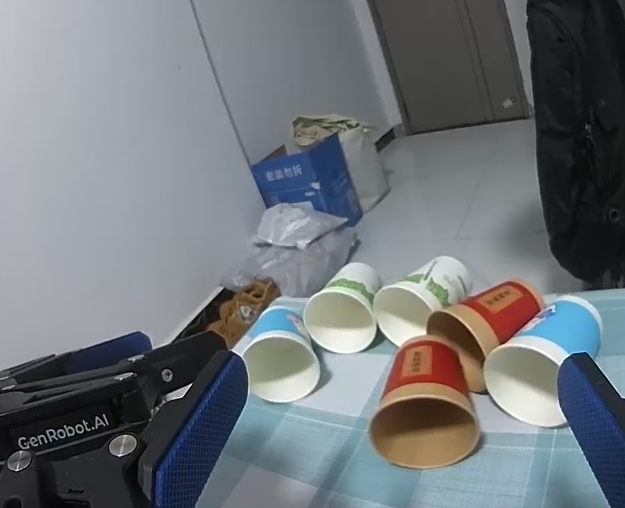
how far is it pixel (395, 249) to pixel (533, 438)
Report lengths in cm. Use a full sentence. Taking depth into account, pixel (395, 249) and pixel (533, 438) are 121.8 cm apart.
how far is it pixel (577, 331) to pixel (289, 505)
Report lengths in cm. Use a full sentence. Taking depth into account, pixel (577, 331) and pixel (289, 505) are 24.0 cm apart.
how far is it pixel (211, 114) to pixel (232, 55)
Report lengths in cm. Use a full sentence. Taking depth into account, pixel (211, 114) and pixel (232, 55) are 28.6 cm apart.
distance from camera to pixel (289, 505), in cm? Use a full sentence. The distance between the lens and pixel (289, 505) is 27.1 cm.
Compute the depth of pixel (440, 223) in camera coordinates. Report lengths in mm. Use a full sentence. The distance between the lens and pixel (440, 223) is 1472 mm.
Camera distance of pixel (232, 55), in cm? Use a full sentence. Seen from the camera, pixel (232, 55) lies at a depth of 153.6 cm.
